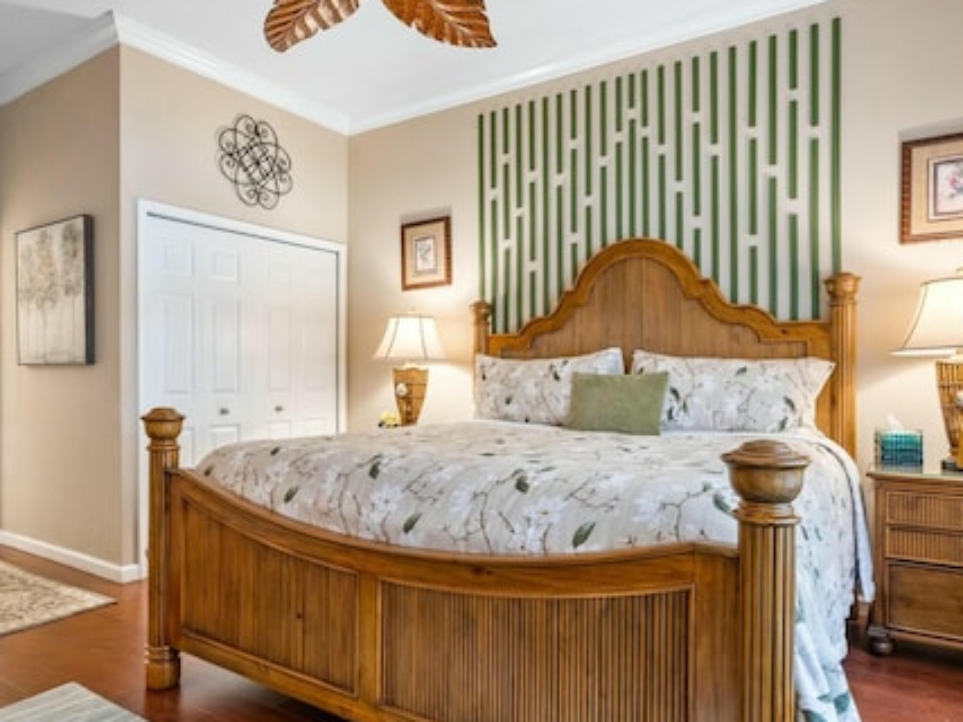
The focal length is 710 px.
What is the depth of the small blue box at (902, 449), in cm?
278.7
